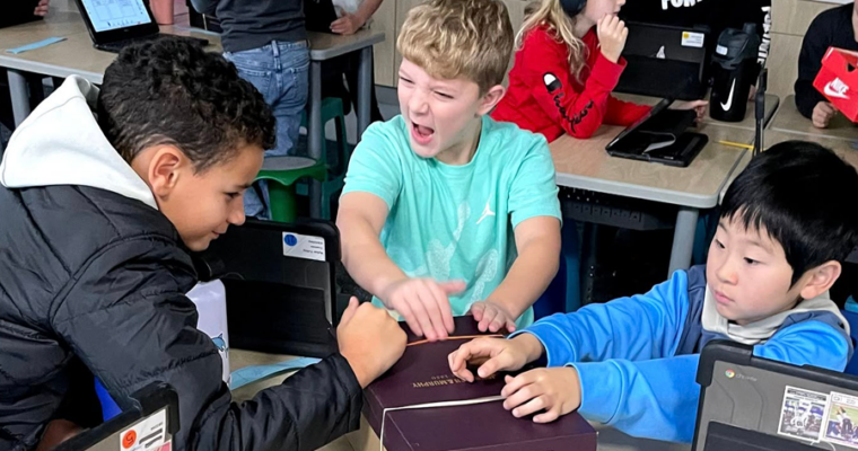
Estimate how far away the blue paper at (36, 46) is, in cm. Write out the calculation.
Endpoints: (9, 53), (63, 37)
True span ≈ 20.9 cm
Span in the image = sqrt((63 - 9)^2 + (53 - 37)^2) = 56 px
Focal length ≈ 900 px
Depth = focal length * true span / span in the image = 900 * 20.9 / 56 = 335.9 cm
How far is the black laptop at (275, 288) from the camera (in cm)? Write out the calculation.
Endpoints: (198, 256), (339, 255)
True span ≈ 21.3 cm
Span in the image = sqrt((339 - 198)^2 + (256 - 255)^2) = 141 px
Depth = focal length * true span / span in the image = 900 * 21.3 / 141 = 136.0 cm
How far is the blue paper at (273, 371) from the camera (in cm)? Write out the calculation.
Endpoints: (230, 388), (320, 359)
True span ≈ 14.0 cm
Span in the image = sqrt((320 - 230)^2 + (388 - 359)^2) = 95 px
Depth = focal length * true span / span in the image = 900 * 14.0 / 95 = 132.6 cm
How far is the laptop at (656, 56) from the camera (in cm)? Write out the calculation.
Endpoints: (622, 55), (707, 63)
True span ≈ 24.2 cm
Span in the image = sqrt((707 - 622)^2 + (63 - 55)^2) = 85 px
Depth = focal length * true span / span in the image = 900 * 24.2 / 85 = 256.2 cm
